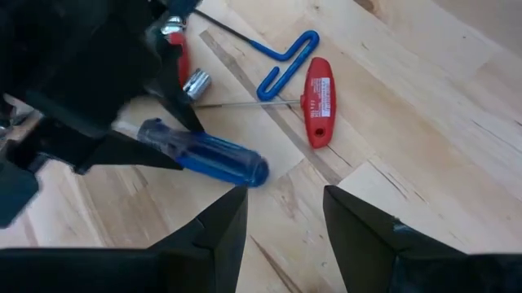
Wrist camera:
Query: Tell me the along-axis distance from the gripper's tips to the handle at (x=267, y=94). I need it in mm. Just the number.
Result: 130
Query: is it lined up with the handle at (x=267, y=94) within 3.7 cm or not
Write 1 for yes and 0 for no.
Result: 1
